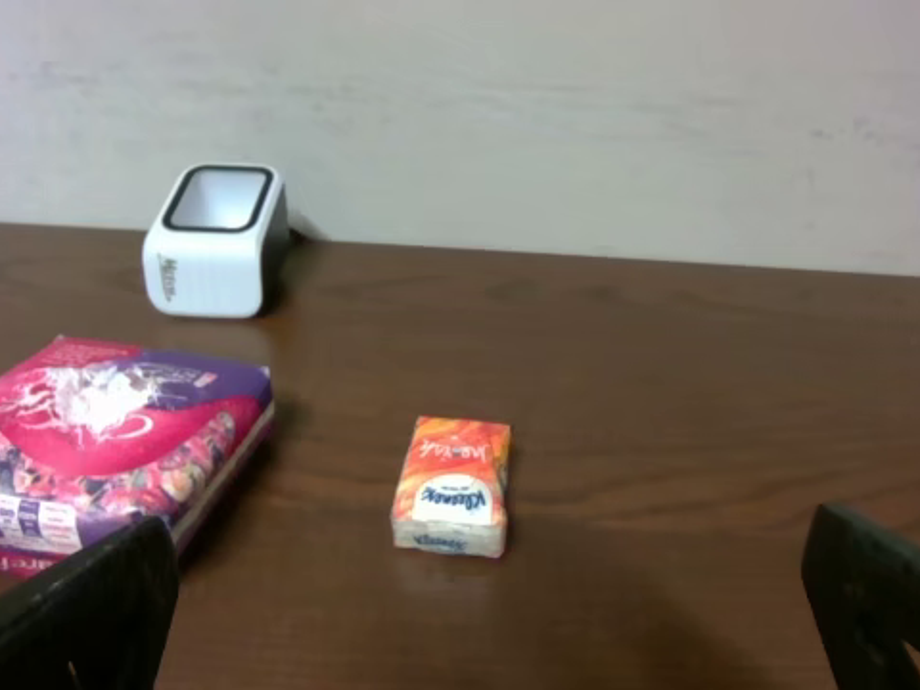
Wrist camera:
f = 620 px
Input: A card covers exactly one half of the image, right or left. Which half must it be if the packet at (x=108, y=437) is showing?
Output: right
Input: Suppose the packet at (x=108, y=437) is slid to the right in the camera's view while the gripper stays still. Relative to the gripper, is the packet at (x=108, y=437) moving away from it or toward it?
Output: toward it
